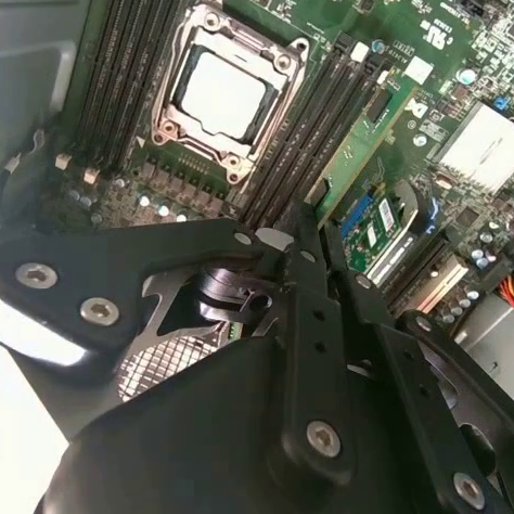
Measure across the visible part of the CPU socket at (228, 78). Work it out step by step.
Actual size ≈ 8.1 cm
Endpoints: (196, 150), (251, 29)
Apparent size = √((251 - 196)² + (150 - 29)²) = 133 px
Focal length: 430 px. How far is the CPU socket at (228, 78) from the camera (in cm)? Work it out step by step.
Depth = focal length · actual size / apparent size = 430 · 8.1 / 133 = 26.2 cm
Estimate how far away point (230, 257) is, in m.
0.111
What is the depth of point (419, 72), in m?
0.252
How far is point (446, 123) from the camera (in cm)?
26.6
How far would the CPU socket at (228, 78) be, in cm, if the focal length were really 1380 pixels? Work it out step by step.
Depth = focal length · actual size / apparent size = 1380 · 8.1 / 133 = 84.0 cm
